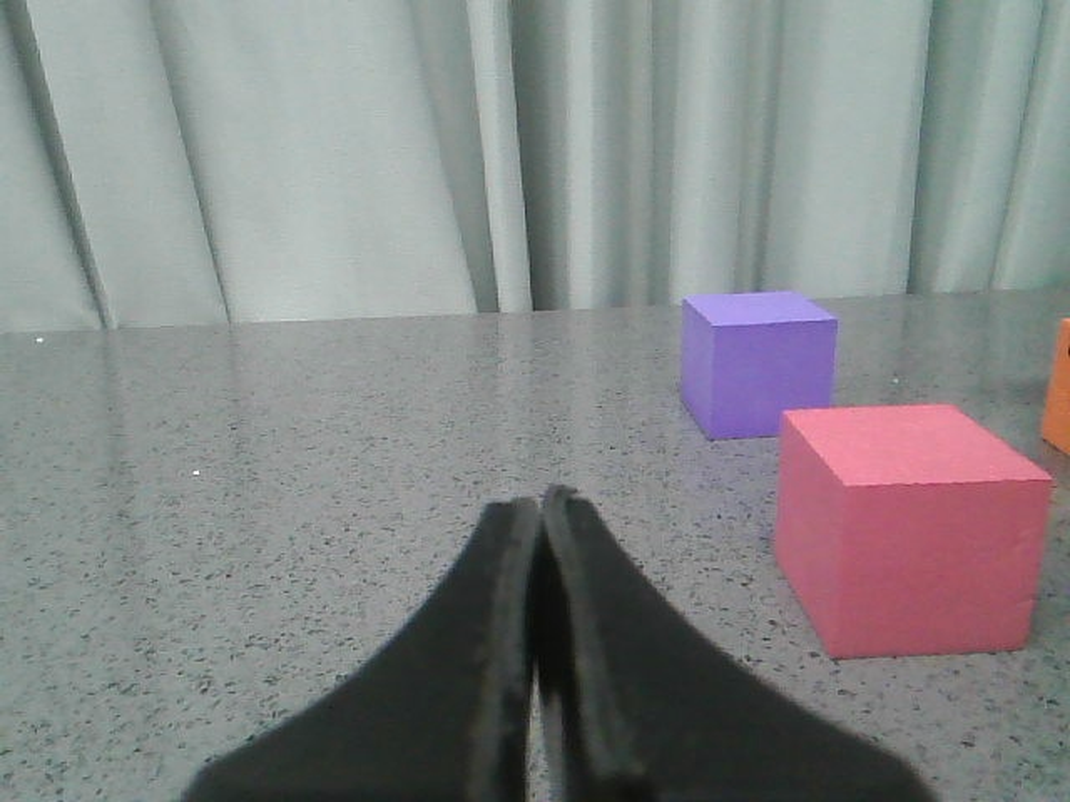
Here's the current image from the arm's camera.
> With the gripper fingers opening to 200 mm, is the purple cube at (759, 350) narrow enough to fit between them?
yes
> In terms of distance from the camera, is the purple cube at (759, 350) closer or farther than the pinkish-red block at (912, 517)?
farther
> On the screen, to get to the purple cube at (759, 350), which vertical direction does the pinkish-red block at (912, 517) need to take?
up
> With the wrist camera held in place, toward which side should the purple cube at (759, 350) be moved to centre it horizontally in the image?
left
